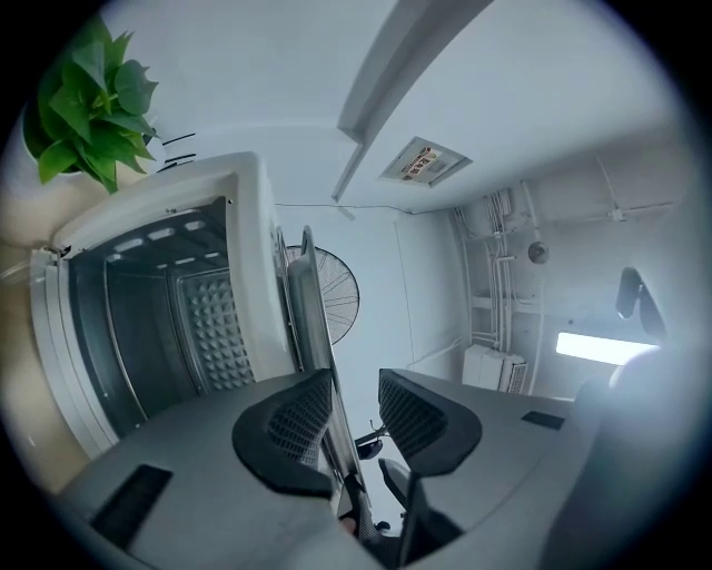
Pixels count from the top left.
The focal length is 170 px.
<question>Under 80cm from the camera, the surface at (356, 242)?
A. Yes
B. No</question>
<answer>B.</answer>
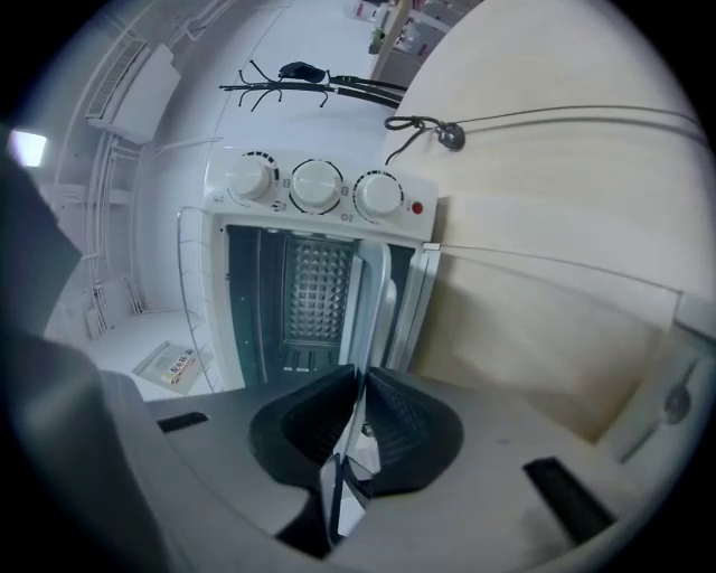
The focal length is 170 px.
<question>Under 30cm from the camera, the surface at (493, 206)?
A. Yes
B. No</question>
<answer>A.</answer>
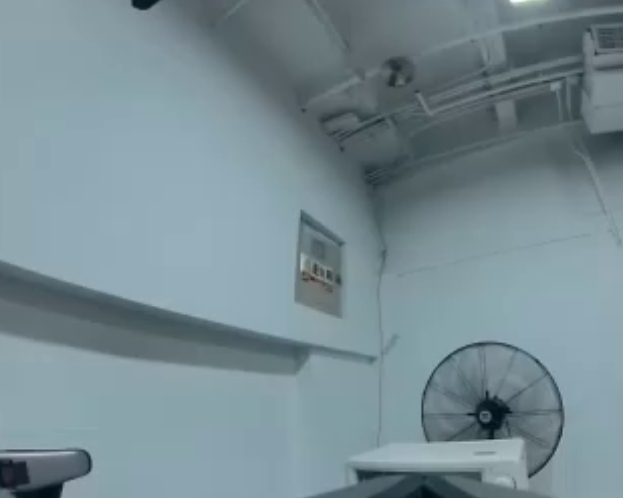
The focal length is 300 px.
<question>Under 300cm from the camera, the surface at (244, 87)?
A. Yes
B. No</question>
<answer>A.</answer>
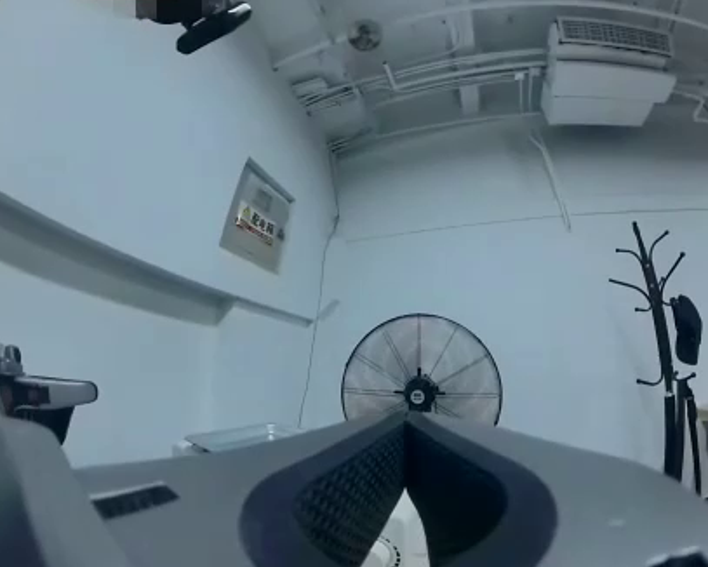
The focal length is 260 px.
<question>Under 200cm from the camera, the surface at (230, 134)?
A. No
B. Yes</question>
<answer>B.</answer>
